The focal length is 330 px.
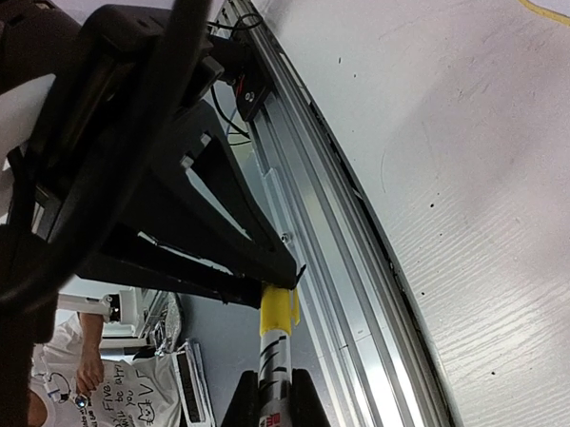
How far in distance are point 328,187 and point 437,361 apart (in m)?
0.17

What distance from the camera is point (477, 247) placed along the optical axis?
18.3 cm

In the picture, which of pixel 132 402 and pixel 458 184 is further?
pixel 132 402

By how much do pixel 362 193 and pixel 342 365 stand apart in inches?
5.80

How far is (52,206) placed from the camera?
0.08 meters

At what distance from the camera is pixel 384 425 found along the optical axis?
0.683 feet

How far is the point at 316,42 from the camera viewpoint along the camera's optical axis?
339 millimetres

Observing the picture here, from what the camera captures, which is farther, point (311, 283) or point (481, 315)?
point (311, 283)

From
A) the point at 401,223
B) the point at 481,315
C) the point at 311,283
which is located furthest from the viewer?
the point at 311,283

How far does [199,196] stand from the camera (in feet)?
0.30

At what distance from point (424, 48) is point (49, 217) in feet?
0.86

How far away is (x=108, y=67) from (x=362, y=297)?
23.5cm

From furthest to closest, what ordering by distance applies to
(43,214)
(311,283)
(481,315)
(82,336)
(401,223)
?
(82,336) → (311,283) → (401,223) → (481,315) → (43,214)

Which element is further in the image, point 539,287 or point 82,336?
point 82,336

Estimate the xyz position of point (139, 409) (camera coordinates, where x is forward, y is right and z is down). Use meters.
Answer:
(0.776, -0.423, 0.575)

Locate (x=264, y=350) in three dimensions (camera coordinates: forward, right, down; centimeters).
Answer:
(10.0, -0.7, 4.4)

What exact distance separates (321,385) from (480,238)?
0.623 feet

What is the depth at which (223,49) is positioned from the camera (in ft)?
1.32

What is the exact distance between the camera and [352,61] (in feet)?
0.95

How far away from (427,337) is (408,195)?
10.4 cm

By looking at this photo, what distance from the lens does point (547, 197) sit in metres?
0.14

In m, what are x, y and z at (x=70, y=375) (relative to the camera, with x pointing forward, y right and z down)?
(0.720, -0.611, 0.464)

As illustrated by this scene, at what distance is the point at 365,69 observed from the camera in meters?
0.27
